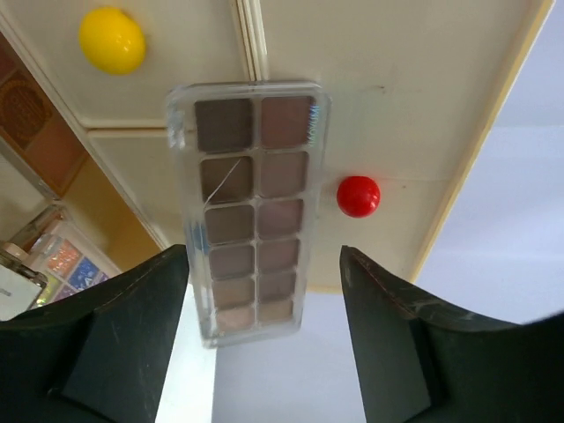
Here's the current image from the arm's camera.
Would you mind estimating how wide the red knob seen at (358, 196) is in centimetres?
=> approximately 1.9 centimeters
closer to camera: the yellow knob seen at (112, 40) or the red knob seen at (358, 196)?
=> the yellow knob
